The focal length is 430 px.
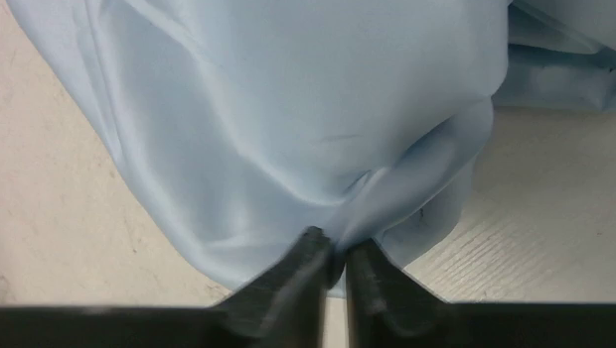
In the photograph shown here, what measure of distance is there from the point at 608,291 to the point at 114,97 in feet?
0.654

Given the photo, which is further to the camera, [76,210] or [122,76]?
[76,210]

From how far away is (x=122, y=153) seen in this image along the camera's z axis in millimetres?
183

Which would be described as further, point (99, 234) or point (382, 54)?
point (99, 234)

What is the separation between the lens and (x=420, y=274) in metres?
0.179

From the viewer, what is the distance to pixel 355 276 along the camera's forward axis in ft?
0.333

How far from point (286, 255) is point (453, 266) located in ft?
0.293

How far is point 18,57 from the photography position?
0.243m

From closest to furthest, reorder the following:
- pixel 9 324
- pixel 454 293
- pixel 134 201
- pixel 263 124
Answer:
1. pixel 9 324
2. pixel 263 124
3. pixel 454 293
4. pixel 134 201

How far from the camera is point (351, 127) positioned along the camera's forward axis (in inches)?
4.38

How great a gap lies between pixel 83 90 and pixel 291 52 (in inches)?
5.18

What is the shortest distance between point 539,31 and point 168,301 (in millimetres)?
225

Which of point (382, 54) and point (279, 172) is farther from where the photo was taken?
point (279, 172)

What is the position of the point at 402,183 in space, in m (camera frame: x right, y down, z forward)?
(0.026, 0.003, 0.117)

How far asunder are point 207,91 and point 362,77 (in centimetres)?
7.8

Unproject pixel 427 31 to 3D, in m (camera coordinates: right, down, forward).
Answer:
(0.024, -0.029, 0.085)

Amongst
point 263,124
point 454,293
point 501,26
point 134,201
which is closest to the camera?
point 501,26

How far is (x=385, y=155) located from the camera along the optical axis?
0.114 metres

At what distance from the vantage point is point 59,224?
0.884 ft

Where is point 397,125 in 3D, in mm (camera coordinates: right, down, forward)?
(22, -12, 104)

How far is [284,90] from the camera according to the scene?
0.394 feet

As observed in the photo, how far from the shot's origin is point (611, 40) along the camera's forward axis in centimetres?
10.5

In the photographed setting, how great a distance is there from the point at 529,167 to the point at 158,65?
140 mm
